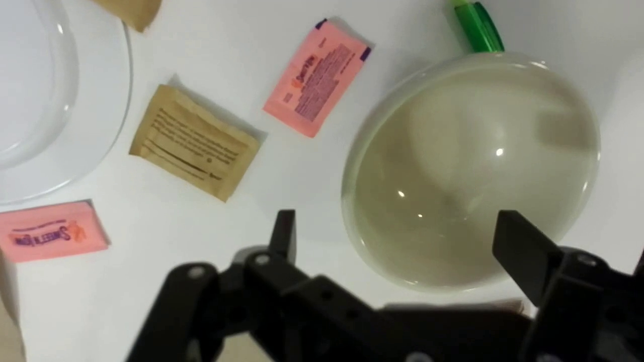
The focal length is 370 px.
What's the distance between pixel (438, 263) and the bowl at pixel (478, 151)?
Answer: 77 mm
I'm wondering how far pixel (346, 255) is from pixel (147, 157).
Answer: 148 mm
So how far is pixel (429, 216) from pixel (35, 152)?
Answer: 237 mm
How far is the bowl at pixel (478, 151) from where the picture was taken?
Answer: 240 mm
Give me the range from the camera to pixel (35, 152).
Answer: 200 mm
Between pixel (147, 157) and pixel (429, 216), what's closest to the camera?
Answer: pixel (147, 157)
